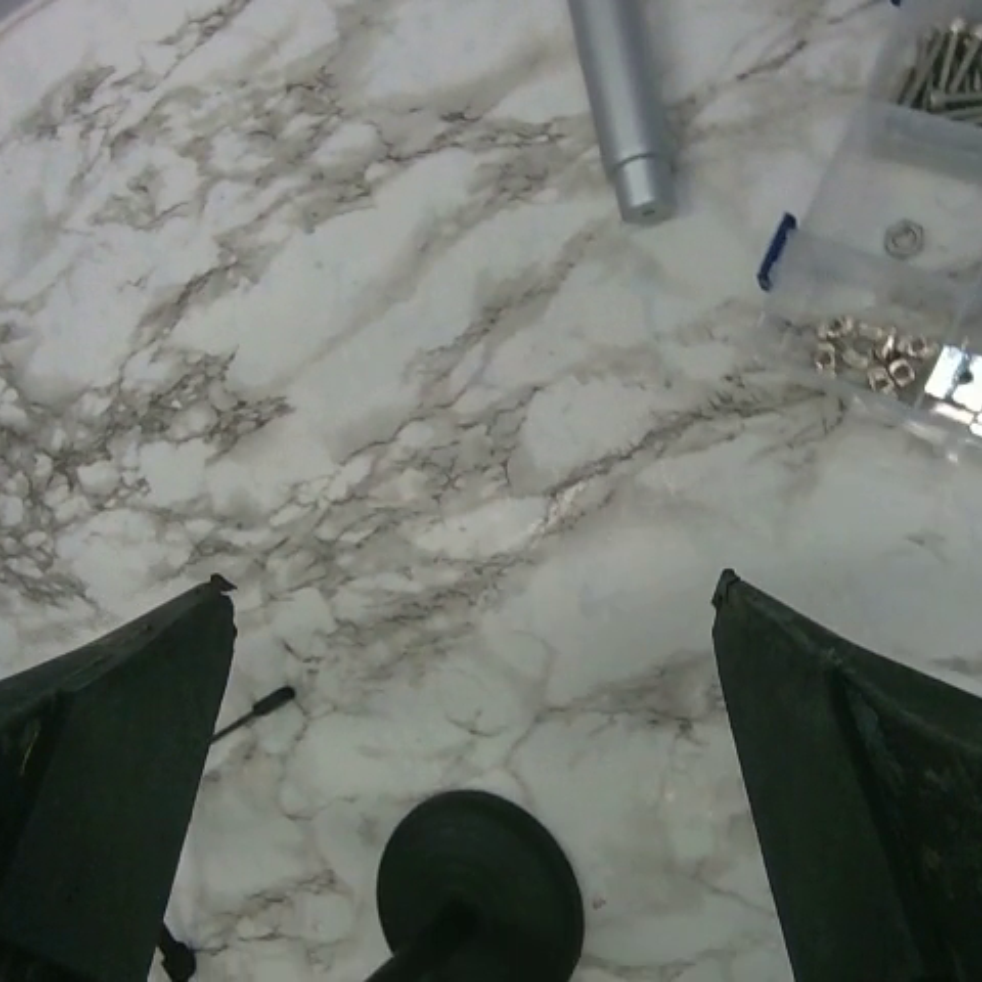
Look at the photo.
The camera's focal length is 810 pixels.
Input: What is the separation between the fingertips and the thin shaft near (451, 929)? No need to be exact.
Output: I estimate 0.28 meters.
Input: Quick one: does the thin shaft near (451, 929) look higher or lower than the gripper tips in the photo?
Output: The thin shaft near (451, 929) is lower in the photo.
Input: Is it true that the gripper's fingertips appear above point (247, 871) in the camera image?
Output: Yes.
